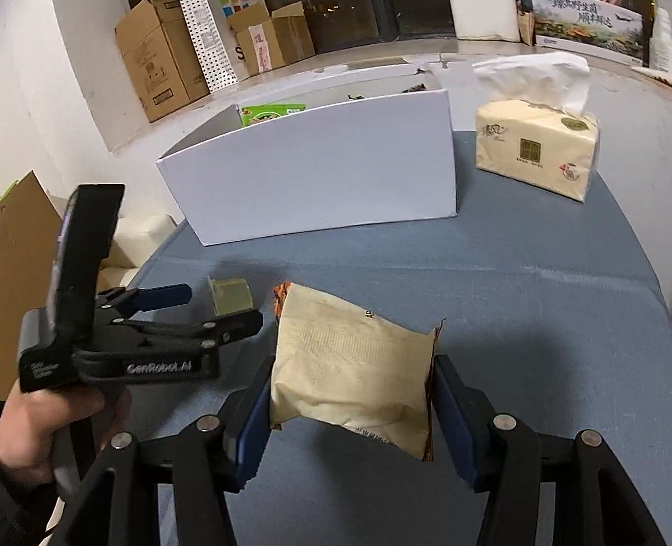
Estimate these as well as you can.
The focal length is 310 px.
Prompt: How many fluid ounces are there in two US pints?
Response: 32 fluid ounces

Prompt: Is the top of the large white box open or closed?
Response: Open

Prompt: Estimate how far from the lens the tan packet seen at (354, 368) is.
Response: The depth is 105 mm.

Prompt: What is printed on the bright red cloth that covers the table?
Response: The table covering is not bright red; it is grey-blue.

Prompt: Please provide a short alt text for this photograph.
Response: A black gripper holds a cream-coloured packet above a table while a hand holds a second gripper nearby.

